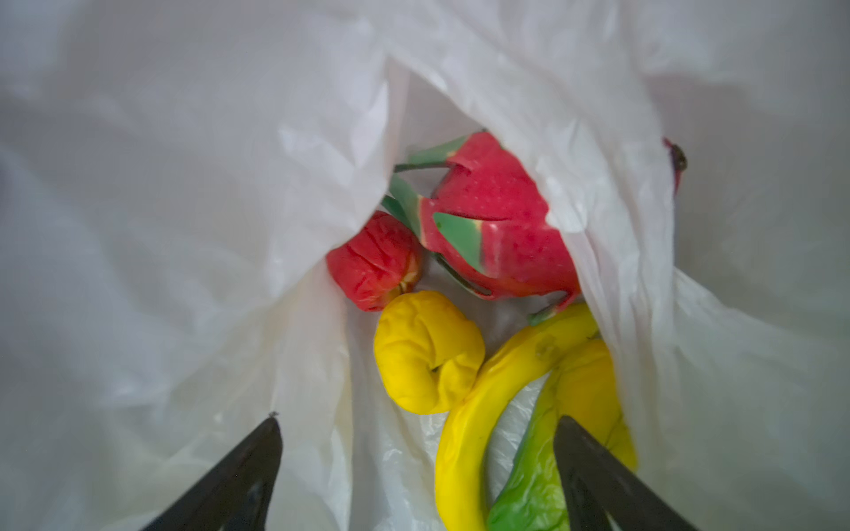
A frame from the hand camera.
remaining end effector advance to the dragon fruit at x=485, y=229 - 6.6 centimeters
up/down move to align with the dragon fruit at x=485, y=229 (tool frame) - up: 3.9 centimeters
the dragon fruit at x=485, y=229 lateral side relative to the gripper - right
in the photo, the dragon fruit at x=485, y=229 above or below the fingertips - above
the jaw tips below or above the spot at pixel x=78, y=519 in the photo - above
